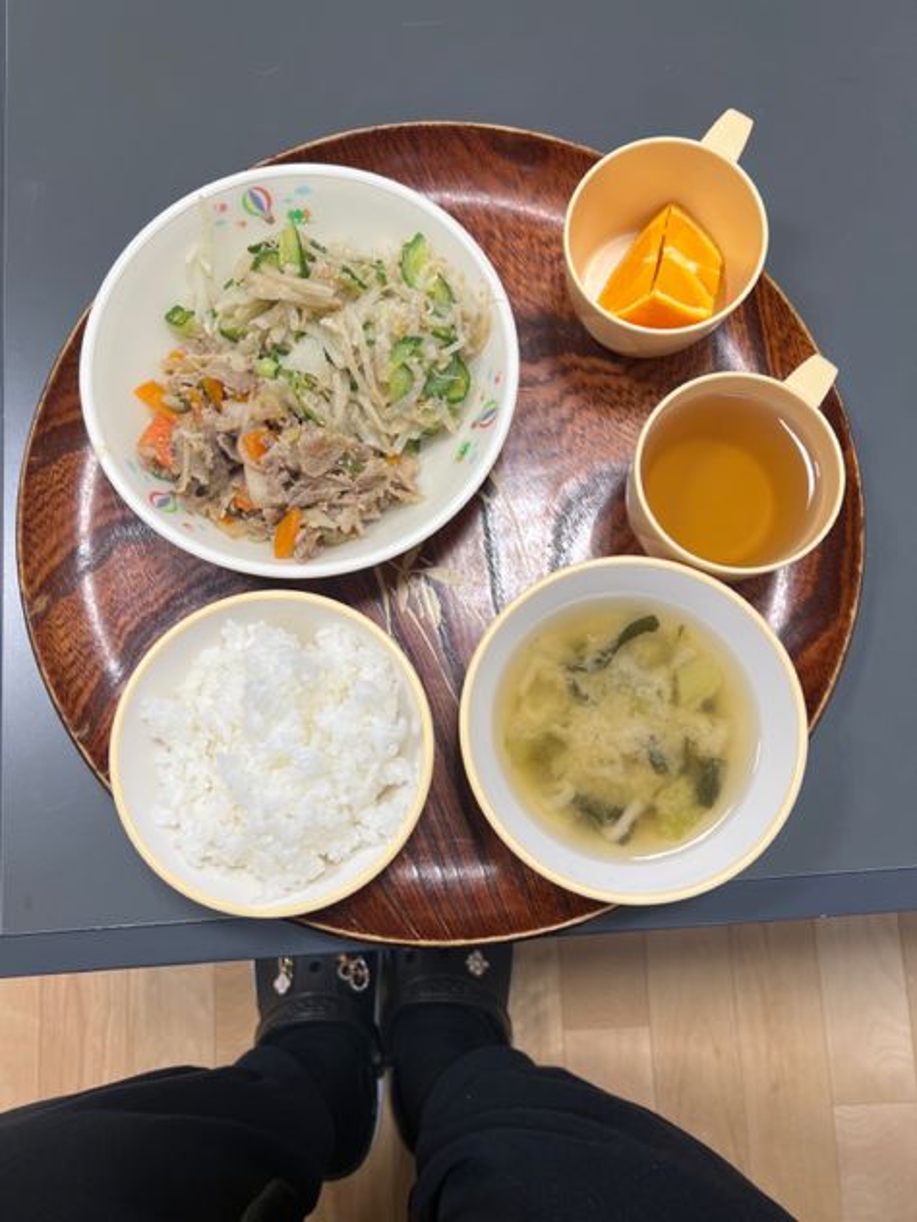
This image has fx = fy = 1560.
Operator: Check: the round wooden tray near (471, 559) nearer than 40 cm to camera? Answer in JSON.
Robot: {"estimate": false}
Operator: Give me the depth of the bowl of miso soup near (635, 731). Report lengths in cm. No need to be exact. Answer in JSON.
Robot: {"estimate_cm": 60}
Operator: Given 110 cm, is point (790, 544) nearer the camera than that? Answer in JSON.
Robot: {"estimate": true}
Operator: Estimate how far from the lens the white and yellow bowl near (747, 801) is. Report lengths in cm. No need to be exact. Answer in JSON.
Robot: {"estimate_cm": 57}
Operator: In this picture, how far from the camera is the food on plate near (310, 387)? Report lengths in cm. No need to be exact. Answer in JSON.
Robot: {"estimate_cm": 59}
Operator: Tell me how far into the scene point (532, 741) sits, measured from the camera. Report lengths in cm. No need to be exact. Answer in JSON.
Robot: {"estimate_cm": 59}
